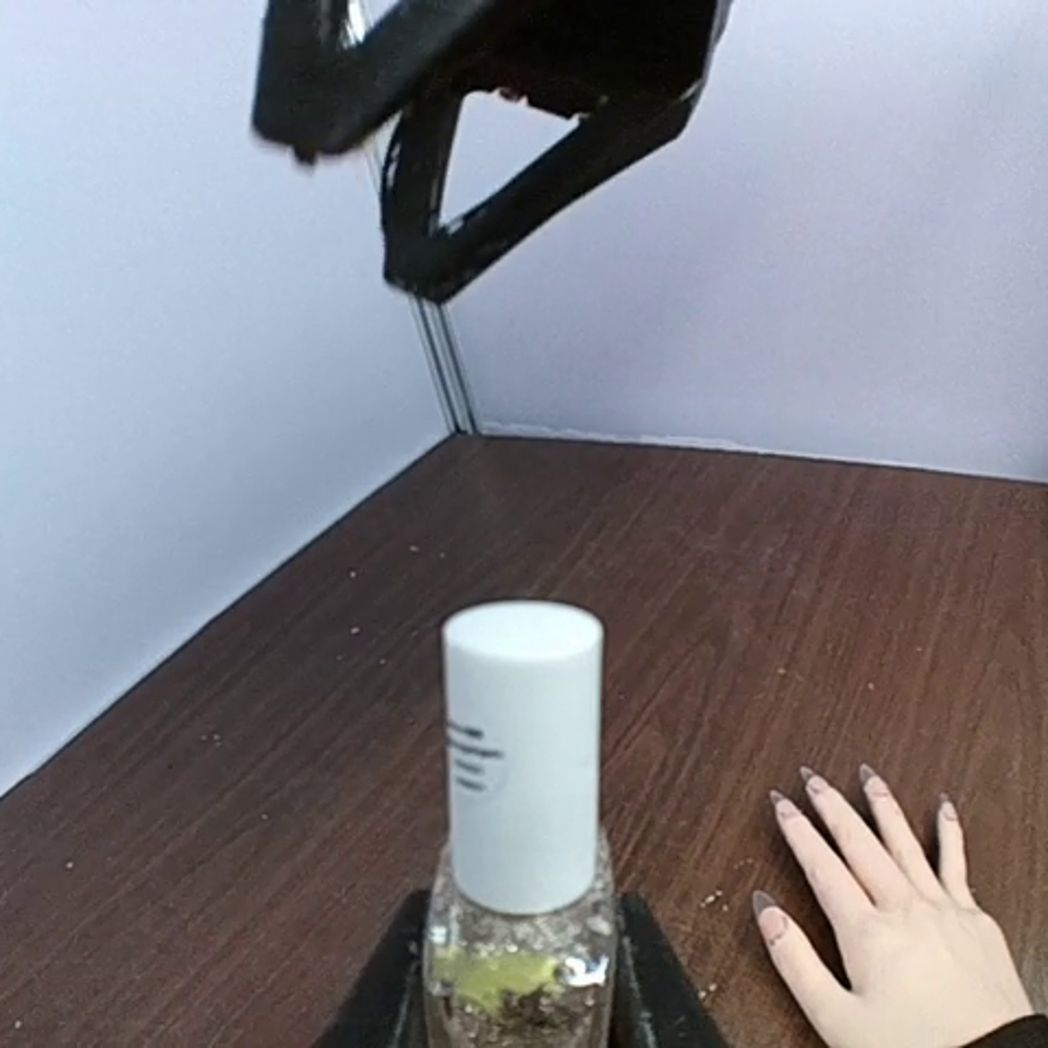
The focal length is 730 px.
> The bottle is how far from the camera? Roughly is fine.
7cm.
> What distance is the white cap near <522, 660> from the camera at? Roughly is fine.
7cm.
